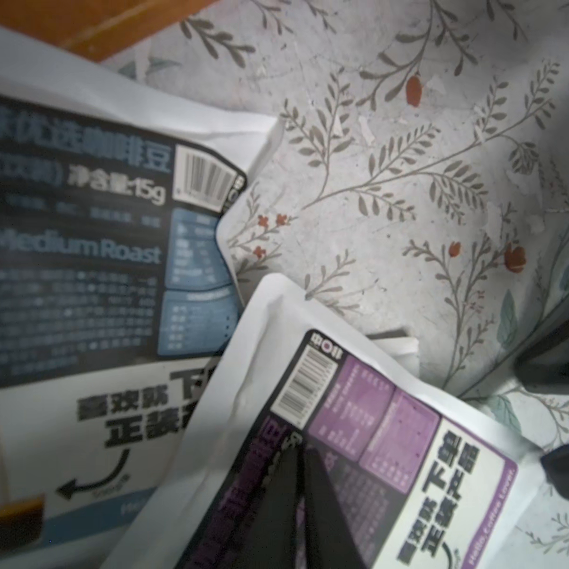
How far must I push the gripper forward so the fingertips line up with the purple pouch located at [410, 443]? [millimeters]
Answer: Estimated 8mm.
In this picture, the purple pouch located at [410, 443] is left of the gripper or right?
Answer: The purple pouch located at [410, 443]? right.
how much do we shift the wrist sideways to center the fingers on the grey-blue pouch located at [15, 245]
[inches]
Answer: It comes to 2.3in left.
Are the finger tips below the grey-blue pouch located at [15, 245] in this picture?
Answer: Yes.
